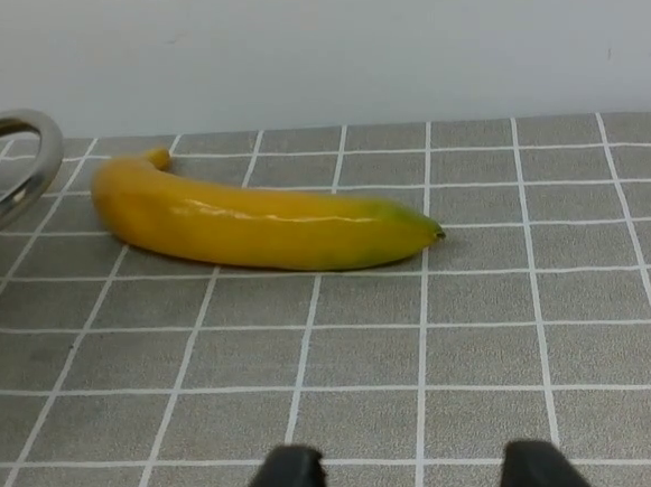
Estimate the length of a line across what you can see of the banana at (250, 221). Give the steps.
True span ≈ 16.1 cm
Edge pixels: (92, 185), (407, 257)
Span in pixels = √((407 - 92)² + (257 - 185)²) = 323 px
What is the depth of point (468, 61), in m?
0.572
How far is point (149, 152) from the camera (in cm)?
54.9
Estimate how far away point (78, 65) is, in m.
0.583
